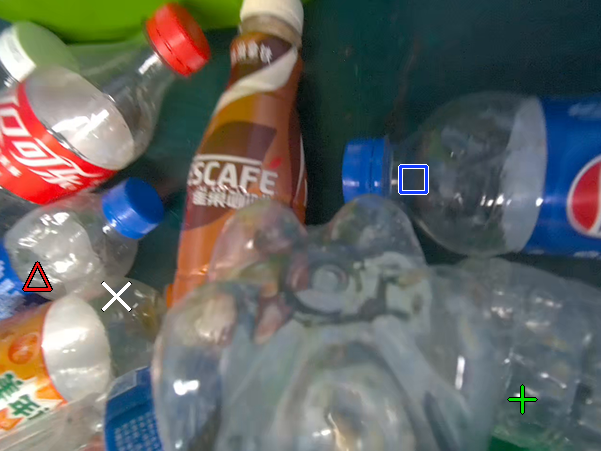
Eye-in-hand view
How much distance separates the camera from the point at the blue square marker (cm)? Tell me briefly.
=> It's about 12.2 centimetres away.
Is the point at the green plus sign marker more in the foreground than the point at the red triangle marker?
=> Yes.
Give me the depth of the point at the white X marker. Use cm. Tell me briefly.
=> Depth: 18.9 centimetres.
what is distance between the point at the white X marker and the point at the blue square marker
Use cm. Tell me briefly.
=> Estimated: 17.3 centimetres.
